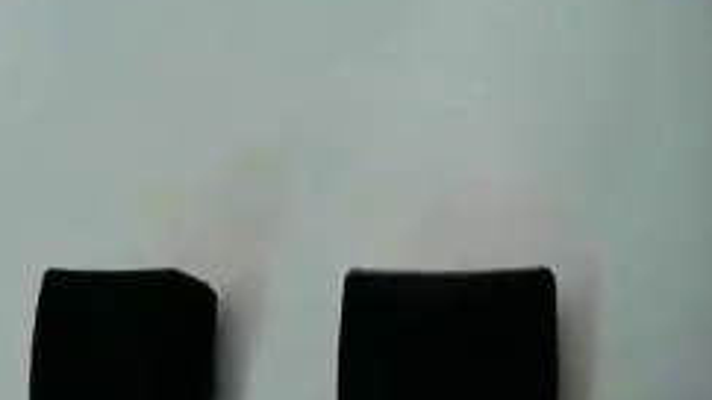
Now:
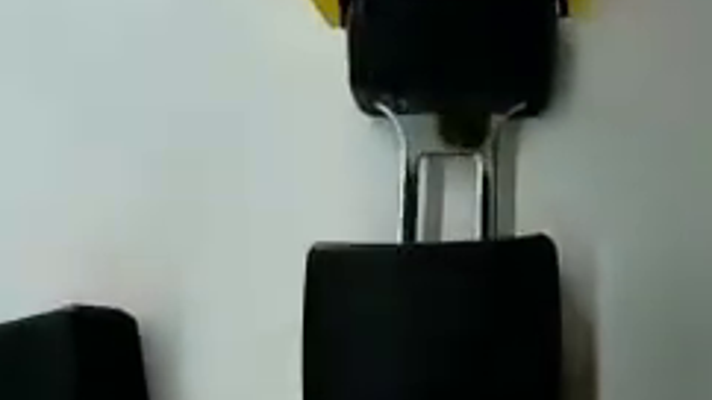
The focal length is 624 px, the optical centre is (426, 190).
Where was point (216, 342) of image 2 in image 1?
[282, 331]
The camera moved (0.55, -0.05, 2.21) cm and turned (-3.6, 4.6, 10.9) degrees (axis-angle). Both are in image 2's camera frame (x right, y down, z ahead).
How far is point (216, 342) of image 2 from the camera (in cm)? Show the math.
Same point in image 1: (282, 331)
Lens distortion: too large to triangulate
Estimated depth ≈ 14.1 cm
